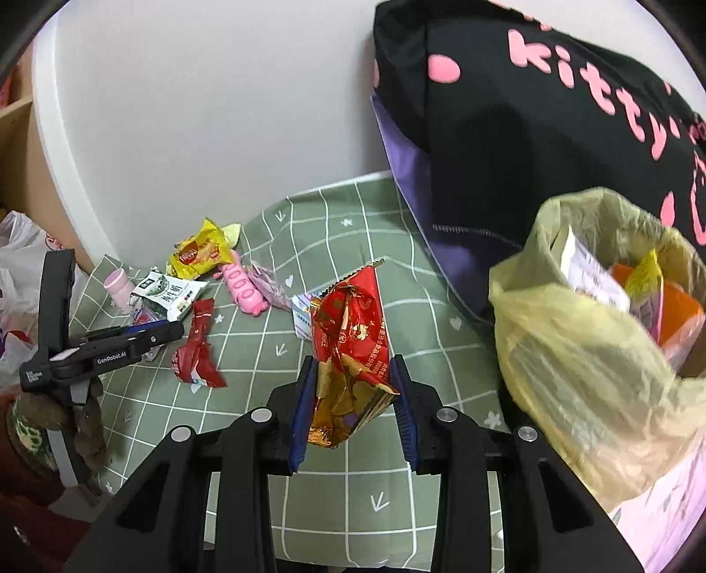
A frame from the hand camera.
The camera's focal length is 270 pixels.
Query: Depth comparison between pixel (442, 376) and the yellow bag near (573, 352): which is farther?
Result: pixel (442, 376)
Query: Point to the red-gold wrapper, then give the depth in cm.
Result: (350, 347), 12 cm
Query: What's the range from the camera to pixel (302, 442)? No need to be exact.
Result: about 7 cm
